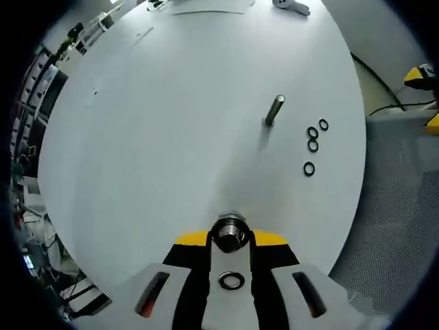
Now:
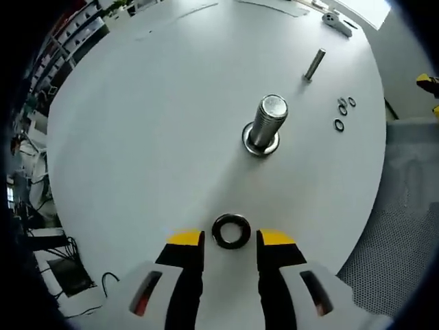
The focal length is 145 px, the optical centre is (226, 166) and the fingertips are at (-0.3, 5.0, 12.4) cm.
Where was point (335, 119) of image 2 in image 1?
[304, 163]
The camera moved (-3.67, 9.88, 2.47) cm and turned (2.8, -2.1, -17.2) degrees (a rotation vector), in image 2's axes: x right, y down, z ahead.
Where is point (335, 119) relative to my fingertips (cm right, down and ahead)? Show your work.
Same point in image 1: (304, 163)
Lens distortion: too large to triangulate
Depth: about 15.0 cm
Right of the camera: about 14.8 cm
Down from the camera: about -6.3 cm
From the fingertips = (right, down, depth) - fingertips = (14.8, -6.3, 15.0) - (-0.3, 5.0, 12.4) = (15.1, -11.3, 2.6) cm
If I closed now, would that point be between the fingertips? no
